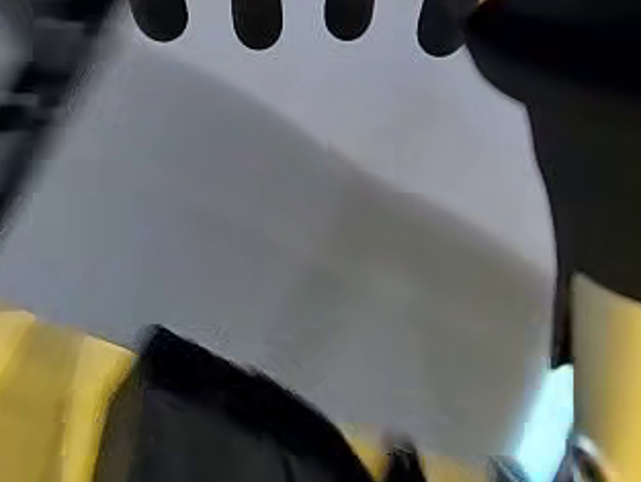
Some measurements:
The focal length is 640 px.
pixel <136, 374> distance to camera ... 150 mm
dist pixel <465, 25> to pixel <136, 374> ... 114 mm
distance from camera to pixel <578, 376> ... 81 mm
